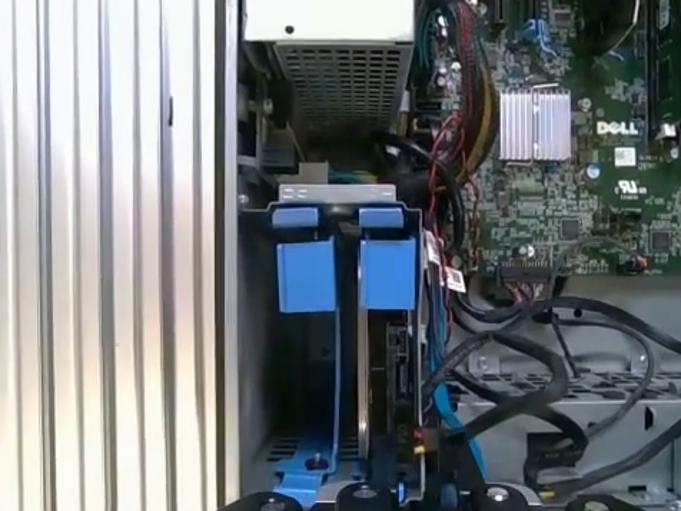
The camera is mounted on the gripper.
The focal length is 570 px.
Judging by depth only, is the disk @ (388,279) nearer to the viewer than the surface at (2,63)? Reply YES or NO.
YES

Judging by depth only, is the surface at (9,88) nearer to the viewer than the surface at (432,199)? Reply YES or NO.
NO

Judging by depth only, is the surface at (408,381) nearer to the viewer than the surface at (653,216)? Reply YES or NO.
YES

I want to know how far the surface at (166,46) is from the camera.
37.6 centimeters.

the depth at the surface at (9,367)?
Around 36.4 centimeters.

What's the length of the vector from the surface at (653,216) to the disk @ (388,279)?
approx 22.7 centimeters

